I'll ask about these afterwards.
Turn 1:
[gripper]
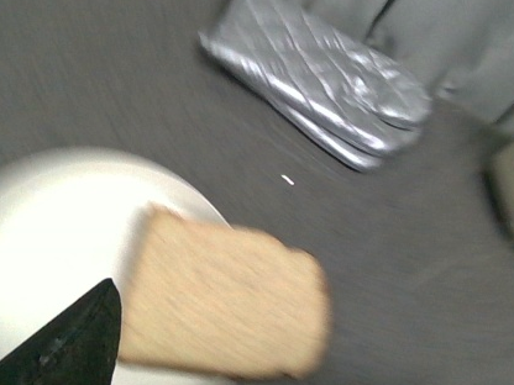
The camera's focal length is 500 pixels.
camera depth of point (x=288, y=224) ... 424 mm.
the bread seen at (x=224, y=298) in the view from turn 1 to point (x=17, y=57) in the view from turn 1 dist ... 246 mm.
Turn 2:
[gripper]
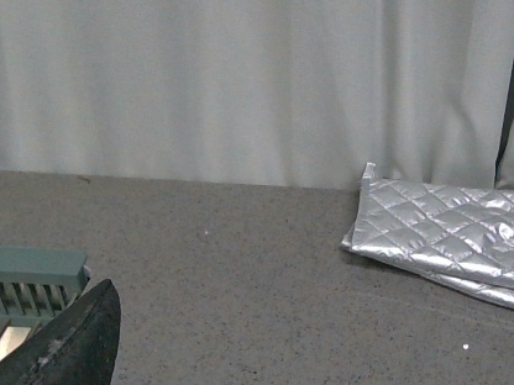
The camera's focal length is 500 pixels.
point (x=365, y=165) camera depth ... 627 mm.
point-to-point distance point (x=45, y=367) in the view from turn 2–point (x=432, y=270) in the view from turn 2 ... 470 mm.
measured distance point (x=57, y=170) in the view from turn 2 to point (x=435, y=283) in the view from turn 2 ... 510 mm.
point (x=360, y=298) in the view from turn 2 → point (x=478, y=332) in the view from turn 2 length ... 112 mm.
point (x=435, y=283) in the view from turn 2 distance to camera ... 503 mm.
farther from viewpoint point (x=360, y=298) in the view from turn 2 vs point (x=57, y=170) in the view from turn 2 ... Point (x=57, y=170) in the view from turn 2.
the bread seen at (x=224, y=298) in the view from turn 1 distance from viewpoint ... 324 mm.
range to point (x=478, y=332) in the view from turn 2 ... 446 mm.
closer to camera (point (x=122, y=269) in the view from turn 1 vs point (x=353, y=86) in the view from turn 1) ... Point (x=122, y=269) in the view from turn 1.
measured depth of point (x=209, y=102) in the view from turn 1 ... 458 mm.
